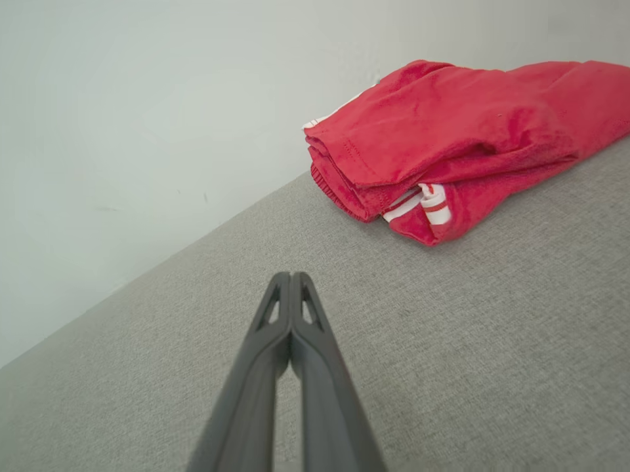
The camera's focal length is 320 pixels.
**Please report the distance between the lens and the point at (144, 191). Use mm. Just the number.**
581

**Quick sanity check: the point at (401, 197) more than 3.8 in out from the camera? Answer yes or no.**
yes

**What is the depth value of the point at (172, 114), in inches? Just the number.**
21.3

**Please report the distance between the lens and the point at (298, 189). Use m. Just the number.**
0.404

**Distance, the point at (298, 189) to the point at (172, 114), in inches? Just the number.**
11.7

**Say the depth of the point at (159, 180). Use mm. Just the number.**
580

